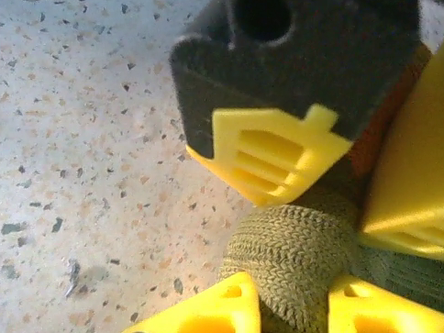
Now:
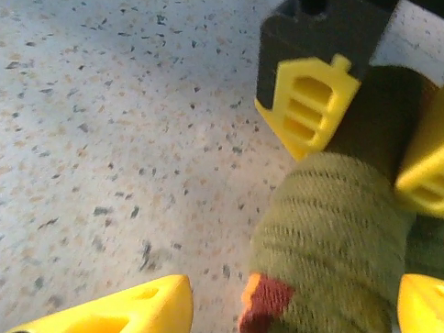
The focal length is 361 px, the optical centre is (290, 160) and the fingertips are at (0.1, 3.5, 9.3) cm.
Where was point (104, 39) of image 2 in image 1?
[2, 7]
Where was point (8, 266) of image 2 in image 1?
out of view
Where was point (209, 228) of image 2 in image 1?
[154, 236]
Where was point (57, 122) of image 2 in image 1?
out of view
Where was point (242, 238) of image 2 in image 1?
[196, 244]
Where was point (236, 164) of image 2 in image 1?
[184, 155]
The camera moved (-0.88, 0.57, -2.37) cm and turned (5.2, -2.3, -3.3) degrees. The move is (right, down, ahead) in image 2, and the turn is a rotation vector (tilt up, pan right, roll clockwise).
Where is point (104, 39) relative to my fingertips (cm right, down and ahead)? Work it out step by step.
Match in image 1: (2, 7)
Lens distortion: small
With the camera's turn undone = (2, 7) rotated by (-5.2, 2.3, 3.3) degrees = (42, 33)
Parallax in x = 42 − 104 = -62 px
Pixels from centre = 42 − 290 = -248 px
Depth = (focal length × move right − pixels from centre × move ahead) / parallax = (361 × (-0.88) − (-248) × (-2.37)) / (-62) = (-317.68 − 587.76) / (-62) = -905.44 / (-62) = 14.6 cm
Right of the camera = (x − centre x) × depth / focal length = (104 − 290) × 14.6 / 361 = -7.5 cm
Down from the camera = (y − centre y) × depth / focal length = (39 − 160) × 14.6 / 361 = -4.9 cm
From the fingertips = (right, down, depth) − fingertips = (-7.5, -4.9, 14.6) − (0.1, 3.5, 9.3) = (-7.6, -8.4, 5.3) cm
Between the fingers? no
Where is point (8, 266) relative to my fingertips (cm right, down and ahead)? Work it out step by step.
Match in image 1: out of view, so can't triangulate
Estimated depth ≈ 10.8 cm
Right of the camera ≈ -8.6 cm
Down from the camera ≈ 3.2 cm
From the fingertips = (right, down, depth) − fingertips = (-8.6, 3.2, 10.8) − (0.1, 3.5, 9.3) = (-8.7, -0.3, 1.5) cm
Between the fingers? no
